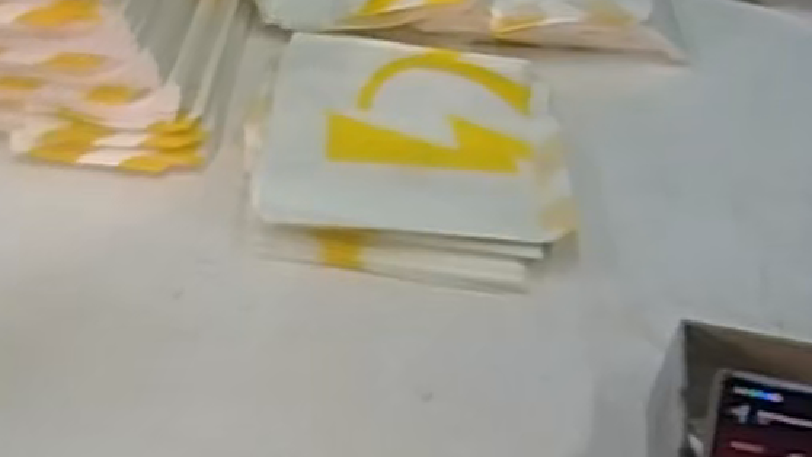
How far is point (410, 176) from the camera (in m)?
0.73
